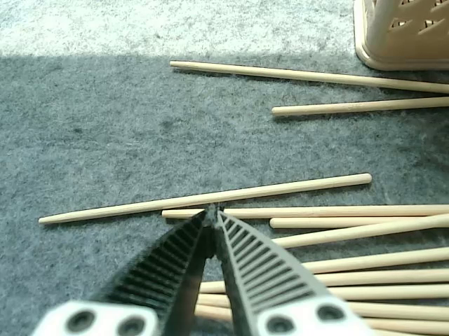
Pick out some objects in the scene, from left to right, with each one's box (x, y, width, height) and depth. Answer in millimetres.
1. wooden chopstick: [39, 174, 333, 50], 172 mm
2. wooden chopstick: [162, 204, 287, 15], 160 mm
3. wooden chopstick: [170, 61, 279, 33], 198 mm
4. wooden chopstick: [195, 302, 254, 20], 151 mm
5. wooden chopstick: [198, 284, 251, 23], 147 mm
6. wooden chopstick: [200, 269, 249, 24], 149 mm
7. wooden chopstick: [269, 216, 148, 13], 165 mm
8. wooden chopstick: [272, 97, 177, 19], 184 mm
9. wooden chopstick: [347, 302, 102, 19], 146 mm
10. beige plastic basket: [354, 0, 95, 70], 181 mm

